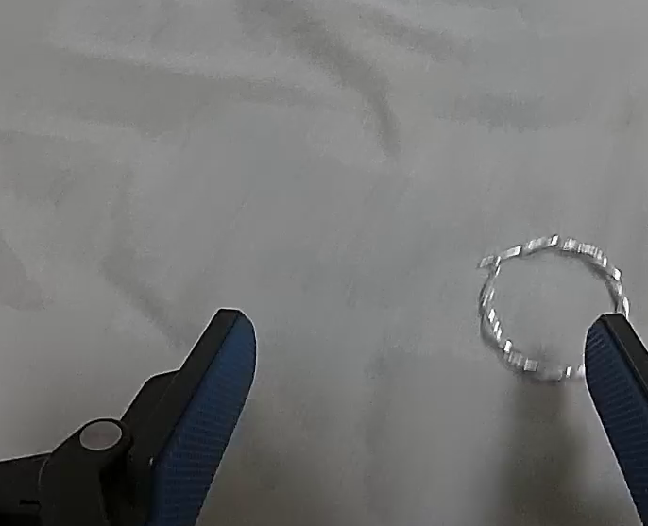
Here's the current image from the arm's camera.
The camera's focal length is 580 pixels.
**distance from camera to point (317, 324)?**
Its depth is about 144 millimetres.

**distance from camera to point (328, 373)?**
Its depth is about 139 millimetres.

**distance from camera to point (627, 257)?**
Its depth is about 140 millimetres.

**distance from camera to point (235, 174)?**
Its depth is about 164 millimetres.

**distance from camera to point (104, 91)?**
Its depth is about 183 millimetres.

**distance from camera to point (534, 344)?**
Its depth is about 135 millimetres.

